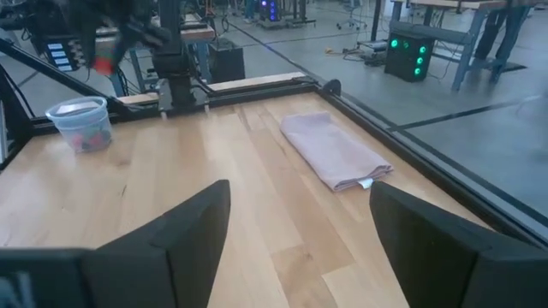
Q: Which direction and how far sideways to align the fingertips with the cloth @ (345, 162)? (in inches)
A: 4.4 inches right.
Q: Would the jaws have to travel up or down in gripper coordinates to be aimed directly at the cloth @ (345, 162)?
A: Down.
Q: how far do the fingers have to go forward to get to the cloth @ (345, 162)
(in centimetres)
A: 34.2 centimetres.
